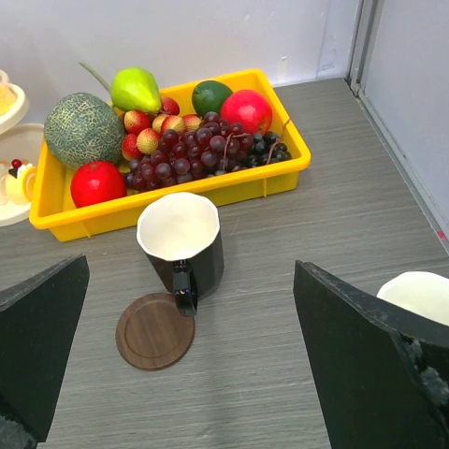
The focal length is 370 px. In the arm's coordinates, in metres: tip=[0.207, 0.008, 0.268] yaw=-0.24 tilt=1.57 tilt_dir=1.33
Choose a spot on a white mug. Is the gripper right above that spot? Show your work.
White mug: at (429, 295)
Spot straight below the gripper: (239, 416)
Error right in the image ≈ 0.164 m
Error up in the image ≈ 0.061 m
Image right, in the arm's axes = (cos(yaw), sin(yaw)) = (cos(-0.24), sin(-0.24)) = (0.971, -0.238)
Image up, in the arm's axes = (-sin(yaw), cos(yaw)) = (0.238, 0.971)
Move = error right × image right + error up × image up = 0.164 × (0.971, -0.238) + 0.061 × (0.238, 0.971) = (0.174, 0.020) m
New position = tip + move = (0.207, 0.008) + (0.174, 0.020) = (0.381, 0.028) m
Length of the move = √(0.174² + 0.020²) = 0.175 m
Lined up (within 0.02 m)? 0.175 ≥ 0.02, so no
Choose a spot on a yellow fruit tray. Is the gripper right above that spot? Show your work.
Yellow fruit tray: at (236, 191)
Spot straight below the gripper: (239, 416)
Error right in the image ≈ 0.017 m
Error up in the image ≈ 0.265 m
Image right, in the arm's axes = (cos(yaw), sin(yaw)) = (cos(-0.24), sin(-0.24)) = (0.971, -0.238)
Image up, in the arm's axes = (-sin(yaw), cos(yaw)) = (0.238, 0.971)
Move = error right × image right + error up × image up = 0.017 × (0.971, -0.238) + 0.265 × (0.238, 0.971) = (0.080, 0.253) m
New position = tip + move = (0.207, 0.008) + (0.080, 0.253) = (0.287, 0.261) m
Length of the move = √(0.080² + 0.253²) = 0.265 m
Lined up (within 0.02 m)? 0.265 ≥ 0.02, so no
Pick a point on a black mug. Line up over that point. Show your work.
Black mug: at (178, 226)
Spot straight below the gripper: (239, 416)
Error right in the image ≈ -0.045 m
Error up in the image ≈ 0.164 m
Image right, in the arm's axes = (cos(yaw), sin(yaw)) = (cos(-0.24), sin(-0.24)) = (0.971, -0.238)
Image up, in the arm's axes = (-sin(yaw), cos(yaw)) = (0.238, 0.971)
Move = error right × image right + error up × image up = -0.045 × (0.971, -0.238) + 0.164 × (0.238, 0.971) = (-0.005, 0.170) m
New position = tip + move = (0.207, 0.008) + (-0.005, 0.170) = (0.202, 0.178) m
Length of the move = √((-0.005)² + 0.170²) = 0.170 m
Lined up to begin with (within 0.02 m)? 0.170 ≥ 0.02, so no
